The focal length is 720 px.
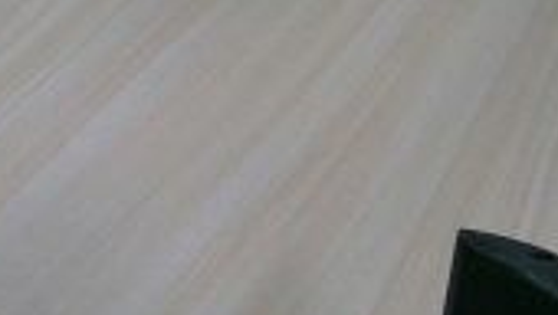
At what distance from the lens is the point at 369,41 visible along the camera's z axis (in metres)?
0.230

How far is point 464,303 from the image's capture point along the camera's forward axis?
0.086 meters

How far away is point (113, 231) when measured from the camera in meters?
0.162

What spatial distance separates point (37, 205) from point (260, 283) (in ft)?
0.181

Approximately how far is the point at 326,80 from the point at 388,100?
0.018 m

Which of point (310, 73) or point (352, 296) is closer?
point (352, 296)

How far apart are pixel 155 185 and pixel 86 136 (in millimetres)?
22

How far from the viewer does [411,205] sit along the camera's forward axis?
19.3 centimetres

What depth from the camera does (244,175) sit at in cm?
18.4

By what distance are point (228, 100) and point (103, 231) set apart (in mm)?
56

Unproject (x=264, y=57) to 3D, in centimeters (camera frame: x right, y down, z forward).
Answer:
(-0.5, -2.9, 21.4)

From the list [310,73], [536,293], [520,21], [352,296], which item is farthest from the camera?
[520,21]

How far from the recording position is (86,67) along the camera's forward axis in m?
0.192

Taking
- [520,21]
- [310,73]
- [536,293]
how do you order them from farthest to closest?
1. [520,21]
2. [310,73]
3. [536,293]

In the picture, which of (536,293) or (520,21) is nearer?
(536,293)

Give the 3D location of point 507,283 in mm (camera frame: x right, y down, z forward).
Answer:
(23, 13, 80)

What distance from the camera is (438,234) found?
0.189m

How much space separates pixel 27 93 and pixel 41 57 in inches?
0.55

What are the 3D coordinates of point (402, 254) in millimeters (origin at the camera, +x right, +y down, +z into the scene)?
(29, 24, 182)

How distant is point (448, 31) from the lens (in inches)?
9.59

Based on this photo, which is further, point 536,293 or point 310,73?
point 310,73

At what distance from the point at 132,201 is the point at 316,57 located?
7.9 cm

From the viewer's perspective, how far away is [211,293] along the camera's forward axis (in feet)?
0.523
